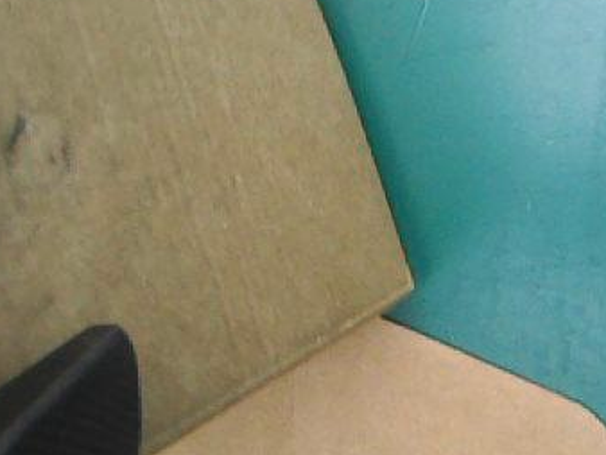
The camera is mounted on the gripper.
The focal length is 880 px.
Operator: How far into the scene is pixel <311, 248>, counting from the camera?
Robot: 8.3 in
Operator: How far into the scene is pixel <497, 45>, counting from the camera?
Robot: 9.4 in
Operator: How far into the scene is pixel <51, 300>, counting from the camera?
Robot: 5.5 in
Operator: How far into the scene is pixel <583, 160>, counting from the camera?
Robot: 9.2 in
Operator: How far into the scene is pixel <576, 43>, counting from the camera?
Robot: 9.1 in
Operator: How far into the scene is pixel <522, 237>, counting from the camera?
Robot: 9.6 in
